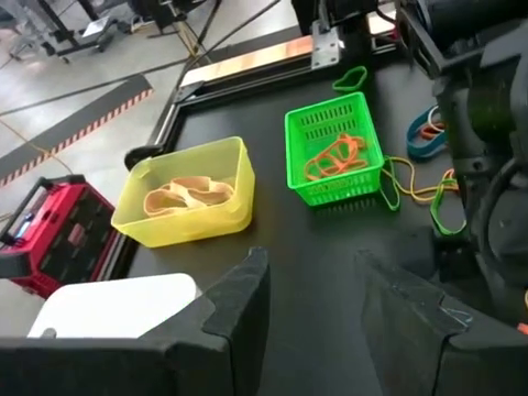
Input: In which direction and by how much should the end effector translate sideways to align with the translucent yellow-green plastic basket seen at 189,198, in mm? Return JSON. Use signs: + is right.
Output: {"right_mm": -139}
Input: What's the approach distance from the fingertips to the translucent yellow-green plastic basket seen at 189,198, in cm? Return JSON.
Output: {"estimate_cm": 37.7}
